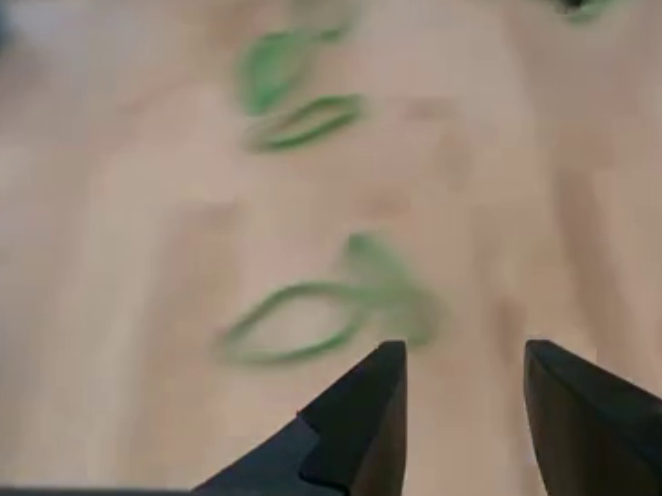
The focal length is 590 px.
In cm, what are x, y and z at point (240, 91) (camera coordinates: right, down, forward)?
(-6.1, -10.9, 42.8)

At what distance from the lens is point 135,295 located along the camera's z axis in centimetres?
33.8

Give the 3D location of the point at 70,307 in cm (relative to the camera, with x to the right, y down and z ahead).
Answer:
(-14.0, 3.3, 34.0)

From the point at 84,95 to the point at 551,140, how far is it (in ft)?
1.072

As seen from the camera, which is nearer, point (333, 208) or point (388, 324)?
point (388, 324)

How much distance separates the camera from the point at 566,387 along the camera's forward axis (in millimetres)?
80

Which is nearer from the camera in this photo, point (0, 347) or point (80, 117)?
point (0, 347)

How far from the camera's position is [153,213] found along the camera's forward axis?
1.222 ft

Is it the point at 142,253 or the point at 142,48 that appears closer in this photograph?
the point at 142,253

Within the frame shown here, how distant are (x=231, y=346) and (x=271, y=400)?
0.127ft

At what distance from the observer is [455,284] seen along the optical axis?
1.018ft

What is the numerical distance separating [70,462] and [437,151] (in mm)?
260

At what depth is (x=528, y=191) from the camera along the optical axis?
340 mm

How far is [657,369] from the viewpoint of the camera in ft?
0.865

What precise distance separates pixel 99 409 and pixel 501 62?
0.333 metres

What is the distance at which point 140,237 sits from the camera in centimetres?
36.2

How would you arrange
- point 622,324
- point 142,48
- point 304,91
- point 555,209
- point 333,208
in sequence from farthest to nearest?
point 142,48, point 304,91, point 333,208, point 555,209, point 622,324

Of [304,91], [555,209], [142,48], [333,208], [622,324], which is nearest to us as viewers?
[622,324]

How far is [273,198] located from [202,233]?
0.046 metres

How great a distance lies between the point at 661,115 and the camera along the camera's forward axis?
36.0 centimetres

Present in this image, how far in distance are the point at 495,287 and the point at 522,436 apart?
3.19 inches

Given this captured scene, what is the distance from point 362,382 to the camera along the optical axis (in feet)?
0.283

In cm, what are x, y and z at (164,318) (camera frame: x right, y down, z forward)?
(-8.7, 3.8, 32.6)
